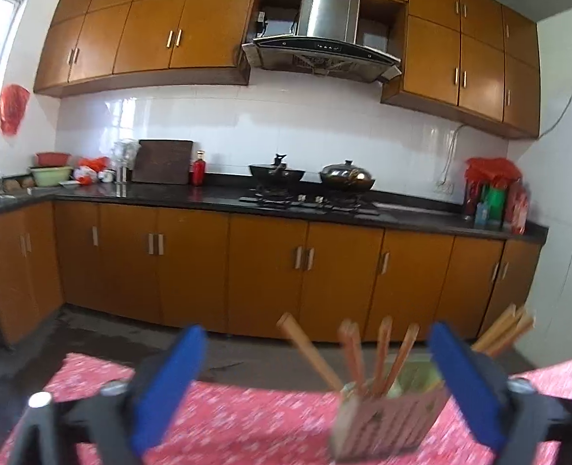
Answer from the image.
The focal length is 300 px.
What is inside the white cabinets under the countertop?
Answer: The cabinets are brown, and their doors are closed.
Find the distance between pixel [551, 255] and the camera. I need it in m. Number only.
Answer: 1.36
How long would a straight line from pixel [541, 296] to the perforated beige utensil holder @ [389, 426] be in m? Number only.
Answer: 1.91
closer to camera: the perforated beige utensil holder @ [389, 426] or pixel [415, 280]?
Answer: perforated beige utensil holder @ [389, 426]
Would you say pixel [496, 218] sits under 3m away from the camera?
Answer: yes
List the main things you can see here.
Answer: There are wooden cabinets, a dark countertop, a range hood, a stove with two pans, a red bottle, bowls, plastic bags, a patterned table cover, a basket of wooden sticks and two gripper fingers.
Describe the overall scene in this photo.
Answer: The photo shows a kitchen with brown wooden cabinets above and below a dark countertop, with a stove and a range hood along the back wall. In the foreground is a table with a pink and white patterned cover, holding a basket with several wooden sticks or handles in it. Blurry blue and black gripper fingers show at the lower left and right.
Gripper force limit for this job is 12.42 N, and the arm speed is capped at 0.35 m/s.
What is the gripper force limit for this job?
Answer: 12.42 N
